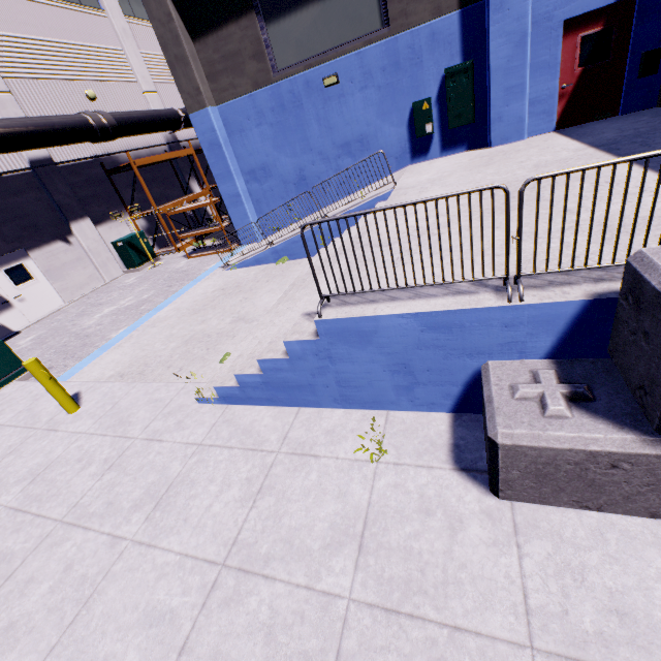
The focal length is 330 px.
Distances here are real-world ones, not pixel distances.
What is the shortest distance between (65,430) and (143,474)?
2533 millimetres

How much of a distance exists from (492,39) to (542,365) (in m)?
10.2

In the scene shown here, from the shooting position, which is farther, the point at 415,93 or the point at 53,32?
the point at 53,32

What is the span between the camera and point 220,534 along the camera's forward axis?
3357 mm

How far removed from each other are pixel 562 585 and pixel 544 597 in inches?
6.3

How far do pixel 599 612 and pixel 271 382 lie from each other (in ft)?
12.1

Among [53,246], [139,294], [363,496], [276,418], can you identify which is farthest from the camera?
[53,246]

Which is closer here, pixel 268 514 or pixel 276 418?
pixel 268 514

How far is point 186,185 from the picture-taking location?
20453 mm

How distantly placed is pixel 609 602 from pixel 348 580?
1.81 m

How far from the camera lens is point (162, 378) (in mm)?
6551

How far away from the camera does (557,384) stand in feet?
8.95

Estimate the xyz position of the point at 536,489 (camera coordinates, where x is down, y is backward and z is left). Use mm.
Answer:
(1309, -2729, -1701)

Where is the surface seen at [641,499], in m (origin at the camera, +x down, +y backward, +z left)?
(1.26, -2.46, -2.32)

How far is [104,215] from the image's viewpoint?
15805 millimetres

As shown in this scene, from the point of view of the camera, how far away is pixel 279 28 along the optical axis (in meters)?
10.5

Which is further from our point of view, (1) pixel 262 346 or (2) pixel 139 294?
(2) pixel 139 294

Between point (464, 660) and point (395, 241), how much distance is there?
470 cm

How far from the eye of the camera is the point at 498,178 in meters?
6.83

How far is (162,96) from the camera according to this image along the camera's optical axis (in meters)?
19.3

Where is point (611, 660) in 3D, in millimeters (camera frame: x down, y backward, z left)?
(2007, -2010, -1711)

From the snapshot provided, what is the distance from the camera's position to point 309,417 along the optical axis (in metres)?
4.42

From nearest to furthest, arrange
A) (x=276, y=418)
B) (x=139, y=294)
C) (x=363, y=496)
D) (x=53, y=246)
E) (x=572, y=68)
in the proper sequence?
(x=363, y=496), (x=276, y=418), (x=572, y=68), (x=139, y=294), (x=53, y=246)
